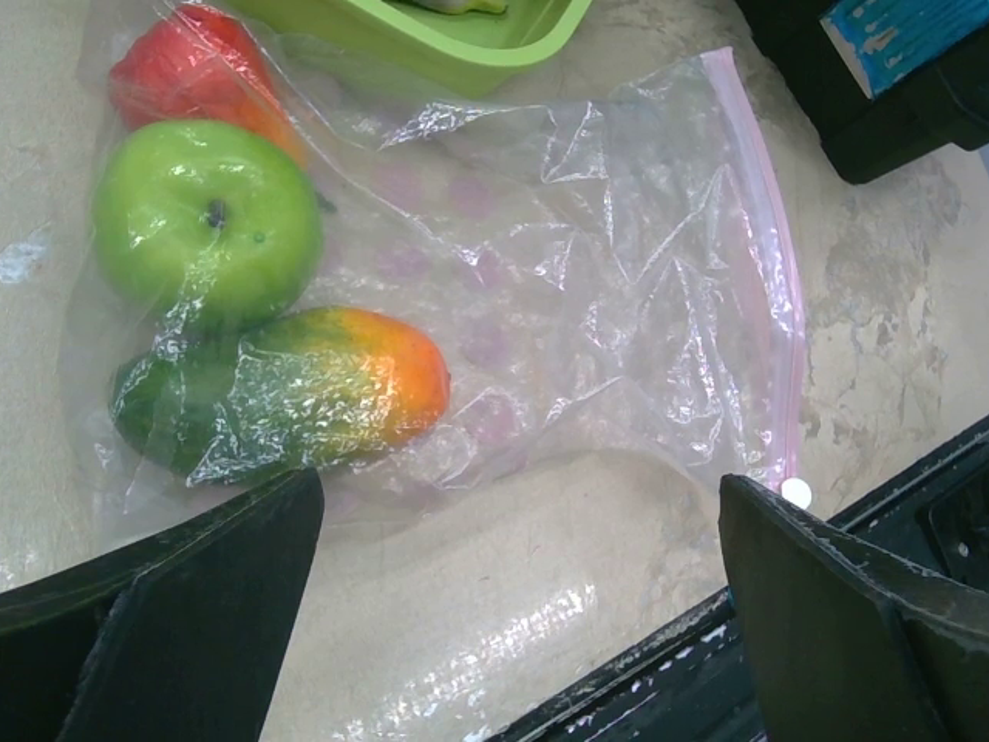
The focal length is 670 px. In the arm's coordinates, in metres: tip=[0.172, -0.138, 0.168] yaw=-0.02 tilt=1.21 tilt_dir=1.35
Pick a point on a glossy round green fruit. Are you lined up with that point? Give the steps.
Glossy round green fruit: at (207, 243)
Where the gripper would land, going straight down: (354, 535)
Gap right in the picture ≈ -0.073 m
Gap up in the picture ≈ 0.087 m
Picture right, in the arm's axes = (cos(yaw), sin(yaw)) = (cos(-0.02), sin(-0.02)) = (1.000, -0.020)
Picture up, in the arm's axes = (-sin(yaw), cos(yaw)) = (0.020, 1.000)
Move = gap right * picture right + gap up * picture up = -0.073 * (1.000, -0.020) + 0.087 * (0.020, 1.000) = (-0.071, 0.088) m
Goal = tip + move = (0.172, -0.138) + (-0.071, 0.088) = (0.101, -0.050) m
Length of the move = sqrt((-0.071)^2 + 0.088^2) = 0.113 m
Lined up (within 0.02 m)? 0.113 >= 0.02, so no
